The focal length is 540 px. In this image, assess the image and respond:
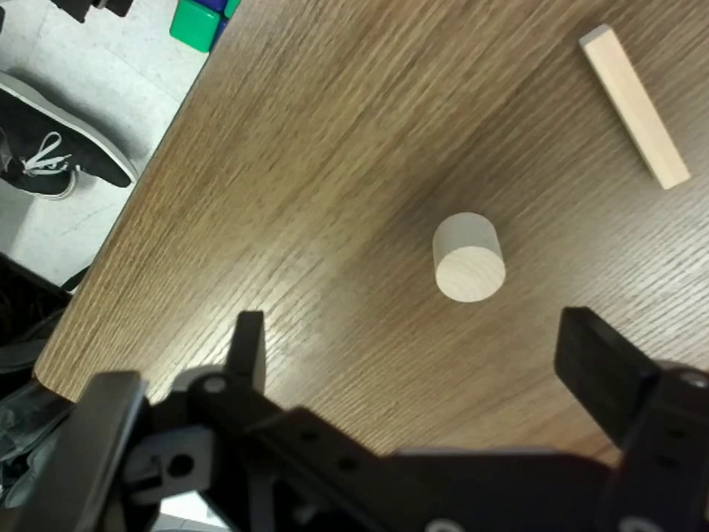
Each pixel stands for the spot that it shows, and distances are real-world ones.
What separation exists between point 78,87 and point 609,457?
1.04 meters

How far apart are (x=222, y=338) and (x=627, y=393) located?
0.23 m

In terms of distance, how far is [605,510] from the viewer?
7.6cm

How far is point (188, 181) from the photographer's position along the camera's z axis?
25.5cm

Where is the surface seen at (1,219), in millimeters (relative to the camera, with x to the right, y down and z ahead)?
(-791, -103, 1168)

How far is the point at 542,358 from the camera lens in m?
0.29

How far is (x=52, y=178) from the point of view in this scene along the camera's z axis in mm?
1057

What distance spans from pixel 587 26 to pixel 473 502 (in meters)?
0.18

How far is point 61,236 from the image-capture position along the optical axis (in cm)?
117.5

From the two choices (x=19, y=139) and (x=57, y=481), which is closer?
(x=57, y=481)

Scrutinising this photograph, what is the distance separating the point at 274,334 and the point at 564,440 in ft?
0.59

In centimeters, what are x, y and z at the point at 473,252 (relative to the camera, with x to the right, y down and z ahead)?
(4.8, -0.6, 22.7)

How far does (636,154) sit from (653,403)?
15.2cm

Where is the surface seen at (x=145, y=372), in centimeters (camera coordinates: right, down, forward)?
(-13.1, 6.7, 33.3)

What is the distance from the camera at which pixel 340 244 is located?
267 millimetres

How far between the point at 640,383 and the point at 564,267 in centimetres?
13.9

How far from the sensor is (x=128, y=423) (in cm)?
9.7

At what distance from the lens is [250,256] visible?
0.906ft

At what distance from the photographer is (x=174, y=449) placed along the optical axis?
110mm

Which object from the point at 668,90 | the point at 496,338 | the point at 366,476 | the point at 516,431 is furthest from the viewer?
the point at 516,431

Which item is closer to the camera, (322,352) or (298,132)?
(298,132)

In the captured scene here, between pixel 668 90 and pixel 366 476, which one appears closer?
pixel 366 476

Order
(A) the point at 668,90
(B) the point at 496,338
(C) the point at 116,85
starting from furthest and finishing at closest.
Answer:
(C) the point at 116,85 > (B) the point at 496,338 > (A) the point at 668,90
